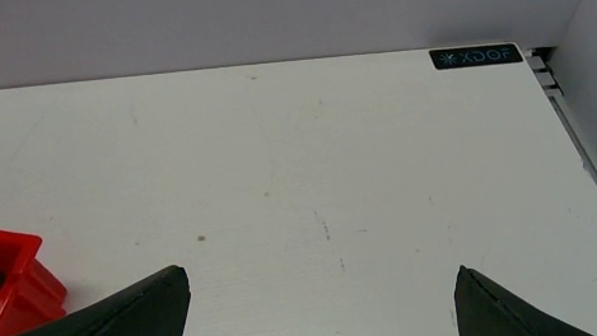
the tray @ (x=9, y=284) lateral offset (cm) ... left by 22
depth of the tray @ (x=9, y=284) (cm) ... 33
